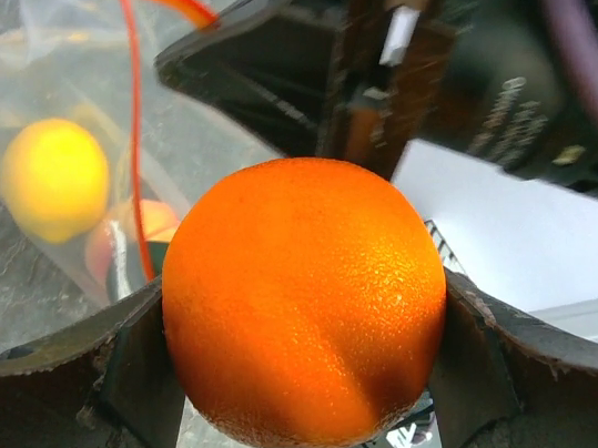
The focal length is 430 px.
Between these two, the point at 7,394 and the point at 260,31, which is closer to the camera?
the point at 7,394

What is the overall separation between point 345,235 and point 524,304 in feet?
2.583

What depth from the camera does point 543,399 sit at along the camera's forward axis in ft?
0.215

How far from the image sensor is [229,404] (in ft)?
0.302

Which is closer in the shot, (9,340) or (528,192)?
(9,340)

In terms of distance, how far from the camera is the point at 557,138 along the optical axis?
4.31 inches

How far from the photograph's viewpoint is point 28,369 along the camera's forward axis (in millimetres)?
62

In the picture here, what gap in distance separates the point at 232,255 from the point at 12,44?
402 mm

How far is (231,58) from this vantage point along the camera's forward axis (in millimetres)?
148

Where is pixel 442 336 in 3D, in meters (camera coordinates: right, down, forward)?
(0.038, 0.030, 0.116)

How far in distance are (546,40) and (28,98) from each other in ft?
1.310

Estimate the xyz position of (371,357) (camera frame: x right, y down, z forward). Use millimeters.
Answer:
(15, 28, 90)

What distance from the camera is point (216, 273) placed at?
0.091 meters

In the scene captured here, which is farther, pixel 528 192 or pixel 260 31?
pixel 528 192

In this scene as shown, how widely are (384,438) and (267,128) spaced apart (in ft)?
1.496

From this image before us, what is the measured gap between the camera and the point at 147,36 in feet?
1.575

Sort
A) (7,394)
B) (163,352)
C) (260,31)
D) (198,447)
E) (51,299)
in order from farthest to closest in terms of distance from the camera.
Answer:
(198,447), (51,299), (260,31), (163,352), (7,394)

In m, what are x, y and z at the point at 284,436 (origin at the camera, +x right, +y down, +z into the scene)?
(-0.003, 0.045, 0.092)

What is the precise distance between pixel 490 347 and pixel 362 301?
0.088ft

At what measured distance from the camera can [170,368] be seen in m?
0.114

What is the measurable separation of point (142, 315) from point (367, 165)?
0.076m

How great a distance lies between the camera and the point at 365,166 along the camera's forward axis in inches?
5.27

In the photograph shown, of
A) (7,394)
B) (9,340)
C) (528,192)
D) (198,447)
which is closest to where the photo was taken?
(7,394)
